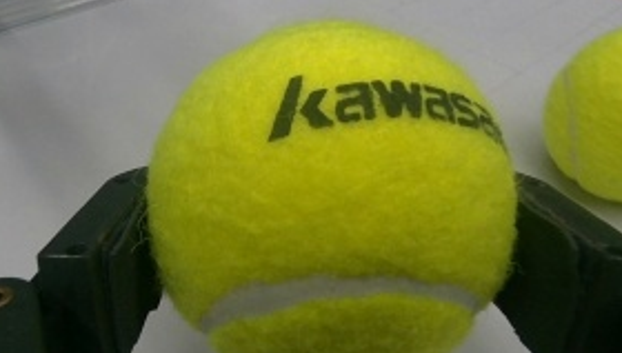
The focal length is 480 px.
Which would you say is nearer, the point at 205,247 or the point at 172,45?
the point at 205,247

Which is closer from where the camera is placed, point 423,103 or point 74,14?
point 423,103

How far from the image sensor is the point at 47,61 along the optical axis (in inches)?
9.25

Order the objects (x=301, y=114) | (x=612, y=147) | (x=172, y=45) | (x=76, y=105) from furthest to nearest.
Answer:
(x=172, y=45) → (x=76, y=105) → (x=612, y=147) → (x=301, y=114)

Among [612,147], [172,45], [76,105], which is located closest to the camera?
[612,147]

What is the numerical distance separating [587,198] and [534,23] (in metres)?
0.154

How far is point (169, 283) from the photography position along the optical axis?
71 millimetres

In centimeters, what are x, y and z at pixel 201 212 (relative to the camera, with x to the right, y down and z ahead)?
(-1.4, 0.5, 6.1)

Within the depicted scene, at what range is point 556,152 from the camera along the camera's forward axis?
18.9cm

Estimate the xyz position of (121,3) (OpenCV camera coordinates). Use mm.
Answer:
(-114, -104, 284)

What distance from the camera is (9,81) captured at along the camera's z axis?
22.0cm

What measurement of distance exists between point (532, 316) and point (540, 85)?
0.669 feet

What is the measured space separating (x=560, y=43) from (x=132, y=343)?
0.297 m

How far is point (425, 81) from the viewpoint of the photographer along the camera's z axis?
6.2 centimetres

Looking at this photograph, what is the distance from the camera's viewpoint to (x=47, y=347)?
0.189 feet

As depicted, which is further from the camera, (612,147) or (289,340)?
(612,147)

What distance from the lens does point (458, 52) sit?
275 mm

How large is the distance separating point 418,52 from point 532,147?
0.174 m

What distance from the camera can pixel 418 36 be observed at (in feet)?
0.931

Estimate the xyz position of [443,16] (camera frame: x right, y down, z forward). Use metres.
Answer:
(0.081, -0.099, 0.305)

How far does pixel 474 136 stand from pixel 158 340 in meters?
0.113

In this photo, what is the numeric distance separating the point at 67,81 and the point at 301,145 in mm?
208

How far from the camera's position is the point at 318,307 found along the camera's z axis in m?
0.061
